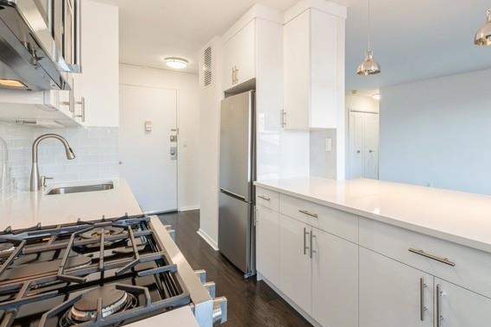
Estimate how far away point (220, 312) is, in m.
0.602
